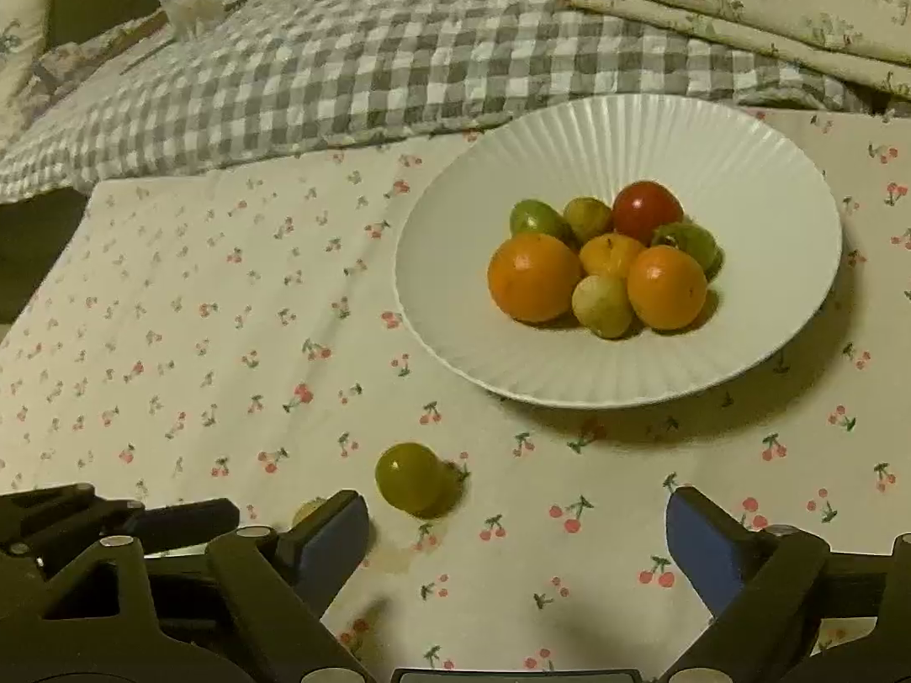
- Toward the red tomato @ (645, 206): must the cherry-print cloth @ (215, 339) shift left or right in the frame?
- Right
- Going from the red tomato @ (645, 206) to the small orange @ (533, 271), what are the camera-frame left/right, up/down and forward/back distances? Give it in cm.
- 5.4 cm to the left; 3.5 cm down; 2.3 cm back
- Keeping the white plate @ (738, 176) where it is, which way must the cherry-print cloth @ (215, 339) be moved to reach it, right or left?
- Right
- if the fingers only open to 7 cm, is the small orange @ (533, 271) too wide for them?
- No
